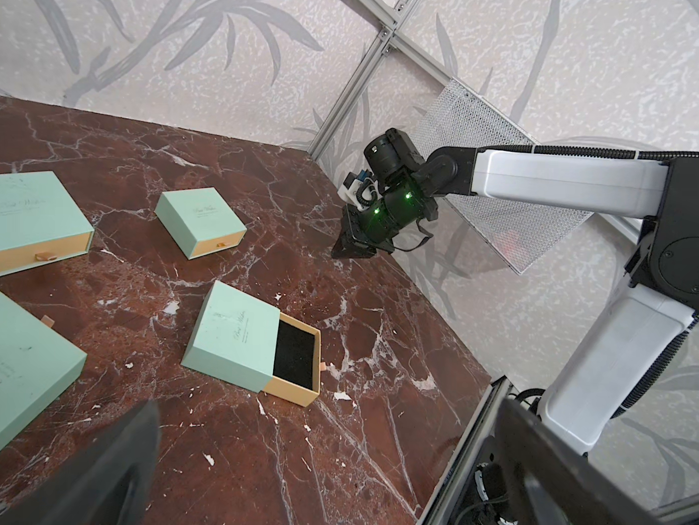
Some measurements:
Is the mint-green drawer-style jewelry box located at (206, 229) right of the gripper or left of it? left
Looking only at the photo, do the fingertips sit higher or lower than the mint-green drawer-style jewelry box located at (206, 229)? lower
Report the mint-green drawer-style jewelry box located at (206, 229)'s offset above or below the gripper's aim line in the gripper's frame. down: 5 inches
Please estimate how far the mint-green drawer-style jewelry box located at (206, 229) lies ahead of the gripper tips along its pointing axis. about 14 inches
